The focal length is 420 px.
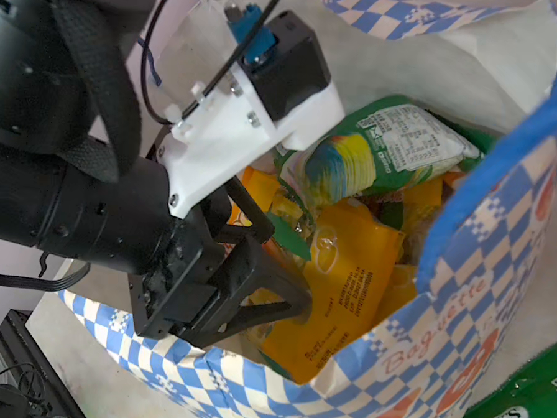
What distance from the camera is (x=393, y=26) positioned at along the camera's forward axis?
0.785 ft

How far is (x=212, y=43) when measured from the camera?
0.334m

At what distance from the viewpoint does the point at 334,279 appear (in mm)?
339

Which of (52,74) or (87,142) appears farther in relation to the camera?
(87,142)

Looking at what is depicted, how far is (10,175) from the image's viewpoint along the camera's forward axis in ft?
0.508

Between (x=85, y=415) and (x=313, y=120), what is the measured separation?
1.689 feet

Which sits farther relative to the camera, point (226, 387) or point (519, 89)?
point (519, 89)

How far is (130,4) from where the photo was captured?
131 millimetres

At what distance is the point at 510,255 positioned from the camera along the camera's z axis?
0.618ft

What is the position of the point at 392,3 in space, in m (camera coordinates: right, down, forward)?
(0.057, -0.101, 0.247)

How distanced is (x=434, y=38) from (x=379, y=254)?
0.137 metres

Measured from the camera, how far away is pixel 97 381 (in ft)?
1.755

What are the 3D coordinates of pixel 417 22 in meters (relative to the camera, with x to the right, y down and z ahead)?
(0.066, -0.086, 0.234)

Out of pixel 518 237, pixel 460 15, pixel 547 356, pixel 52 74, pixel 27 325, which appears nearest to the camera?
pixel 52 74

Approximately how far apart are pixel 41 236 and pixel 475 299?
0.181 meters

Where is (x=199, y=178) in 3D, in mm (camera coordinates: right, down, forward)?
(-40, -14, 200)

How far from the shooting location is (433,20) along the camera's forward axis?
9.03 inches

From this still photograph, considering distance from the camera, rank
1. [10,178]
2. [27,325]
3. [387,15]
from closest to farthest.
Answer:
[10,178], [387,15], [27,325]

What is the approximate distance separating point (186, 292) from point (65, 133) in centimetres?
8.6

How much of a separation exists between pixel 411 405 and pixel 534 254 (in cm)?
9.7

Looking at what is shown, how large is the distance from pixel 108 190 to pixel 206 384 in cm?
9.2

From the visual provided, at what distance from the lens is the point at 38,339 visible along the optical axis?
63.0 centimetres

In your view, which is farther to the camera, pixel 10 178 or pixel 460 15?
pixel 460 15
